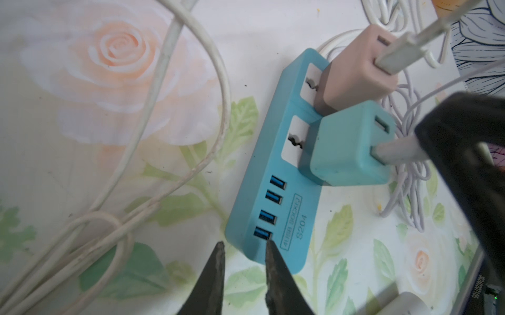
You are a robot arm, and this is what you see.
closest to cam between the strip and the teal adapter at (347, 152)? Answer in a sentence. The teal adapter is closer to the camera.
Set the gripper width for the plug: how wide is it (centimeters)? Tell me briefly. About 1.1 cm.
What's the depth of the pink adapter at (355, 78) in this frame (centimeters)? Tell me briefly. 10.3 cm from the camera.
